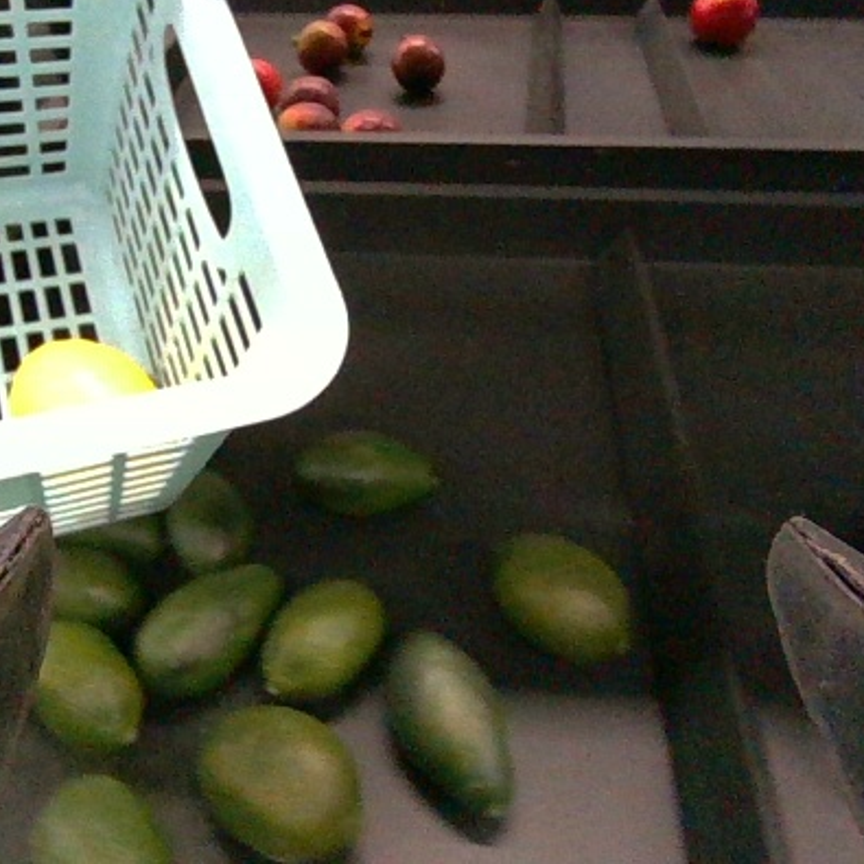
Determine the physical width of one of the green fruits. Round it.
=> 8cm
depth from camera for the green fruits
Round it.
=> 46cm
